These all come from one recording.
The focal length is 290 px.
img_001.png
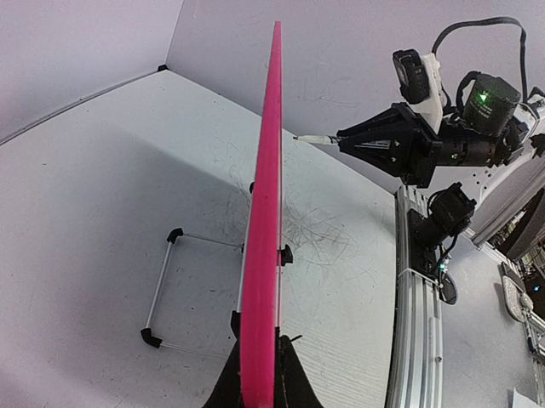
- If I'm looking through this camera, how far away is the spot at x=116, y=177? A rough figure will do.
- It's roughly 41 centimetres from the lens.
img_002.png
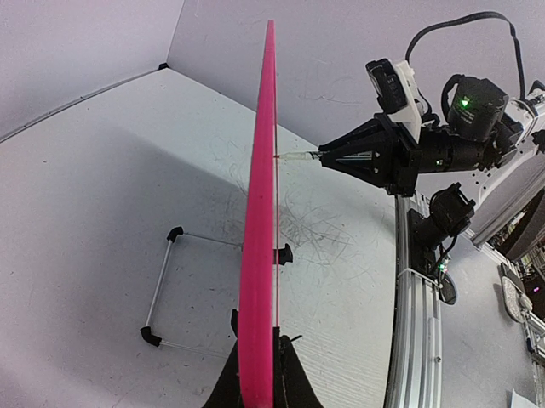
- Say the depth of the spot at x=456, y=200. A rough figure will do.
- It's roughly 48 centimetres from the lens.
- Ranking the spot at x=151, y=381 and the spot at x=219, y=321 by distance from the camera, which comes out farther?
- I think the spot at x=219, y=321.
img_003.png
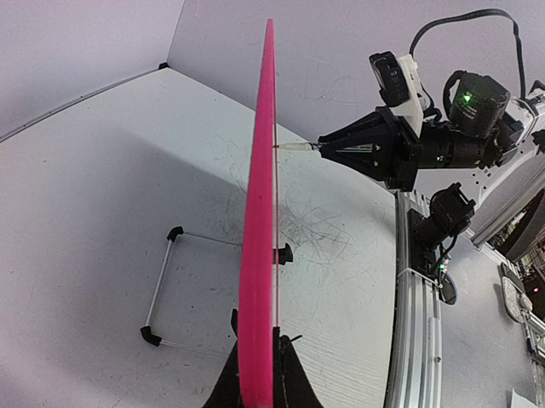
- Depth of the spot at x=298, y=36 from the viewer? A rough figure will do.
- I'd say 60 centimetres.
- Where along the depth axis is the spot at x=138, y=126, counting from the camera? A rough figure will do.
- Maybe 50 centimetres.
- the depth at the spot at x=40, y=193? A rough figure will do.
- The camera is 32 centimetres from the spot at x=40, y=193.
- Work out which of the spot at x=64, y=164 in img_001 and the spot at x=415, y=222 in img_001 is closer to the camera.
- It's the spot at x=64, y=164 in img_001.
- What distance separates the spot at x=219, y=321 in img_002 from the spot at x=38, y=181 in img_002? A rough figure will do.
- ~32 centimetres
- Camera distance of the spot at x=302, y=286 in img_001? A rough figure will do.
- Maybe 40 centimetres.
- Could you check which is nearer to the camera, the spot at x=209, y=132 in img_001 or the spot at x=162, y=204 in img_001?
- The closer one is the spot at x=162, y=204 in img_001.
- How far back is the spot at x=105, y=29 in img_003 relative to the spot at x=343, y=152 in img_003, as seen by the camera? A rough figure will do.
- About 15 centimetres.
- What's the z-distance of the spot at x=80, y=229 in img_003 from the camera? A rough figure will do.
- Its depth is about 32 centimetres.
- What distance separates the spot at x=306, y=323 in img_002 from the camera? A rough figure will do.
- Roughly 36 centimetres.
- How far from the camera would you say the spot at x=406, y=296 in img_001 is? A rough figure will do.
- 45 centimetres from the camera.
